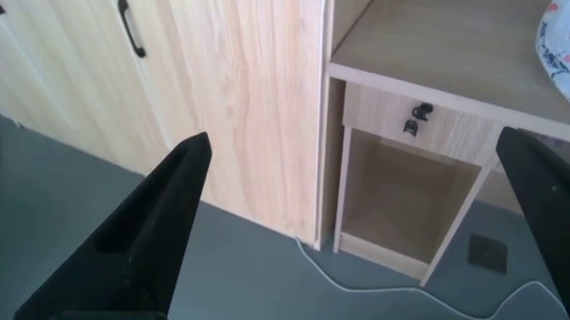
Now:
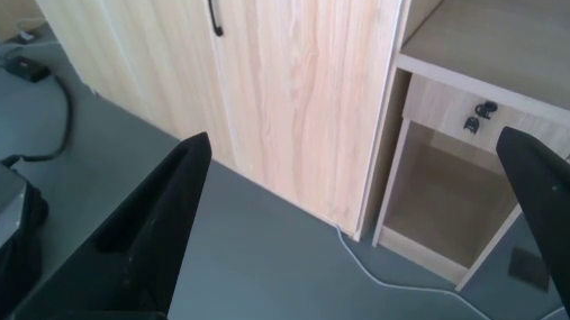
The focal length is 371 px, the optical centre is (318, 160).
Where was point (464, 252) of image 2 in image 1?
[424, 247]
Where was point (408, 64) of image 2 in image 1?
[340, 72]
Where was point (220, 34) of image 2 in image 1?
[143, 55]
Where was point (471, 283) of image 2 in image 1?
[434, 276]
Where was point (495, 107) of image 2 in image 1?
[430, 108]
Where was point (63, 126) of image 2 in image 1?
out of view
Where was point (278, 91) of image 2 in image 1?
[213, 109]
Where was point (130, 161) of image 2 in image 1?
[67, 196]
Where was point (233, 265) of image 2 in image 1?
[191, 294]
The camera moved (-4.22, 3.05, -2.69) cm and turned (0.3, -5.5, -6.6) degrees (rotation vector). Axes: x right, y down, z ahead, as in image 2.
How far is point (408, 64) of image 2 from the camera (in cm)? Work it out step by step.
Same point in image 1: (340, 72)
Lens distortion: small
Corrected for the turn = (340, 72) rotated by (-0.3, 5.5, 6.6) degrees = (386, 78)
Disparity in x = 386 − 408 = -22 px
Pixels from centre = 386 − 318 = 68 px
Depth = (focal length × move right − pixels from centre × move ahead) / disparity = (371 × (-4.22) − 68 × (-2.69)) / (-22) = (-1565.62 − (-182.92)) / (-22) = -1382.7 / (-22) = 62.9 cm
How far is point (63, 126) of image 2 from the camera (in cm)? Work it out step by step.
Same point in image 1: out of view, so can't triangulate
Depth by eye ≈ 133.0 cm
